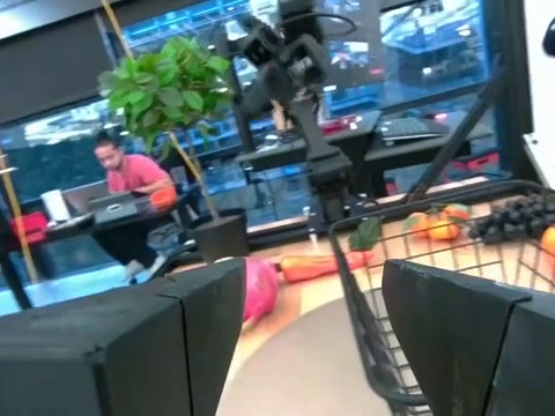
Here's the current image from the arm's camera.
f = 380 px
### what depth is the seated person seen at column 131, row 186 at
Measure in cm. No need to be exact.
330

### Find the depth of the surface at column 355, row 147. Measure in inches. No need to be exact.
52

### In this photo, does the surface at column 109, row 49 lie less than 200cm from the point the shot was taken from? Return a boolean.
false

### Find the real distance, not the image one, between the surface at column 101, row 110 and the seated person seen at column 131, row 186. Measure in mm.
933

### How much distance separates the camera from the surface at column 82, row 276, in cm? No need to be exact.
379

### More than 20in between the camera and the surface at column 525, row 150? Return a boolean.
true

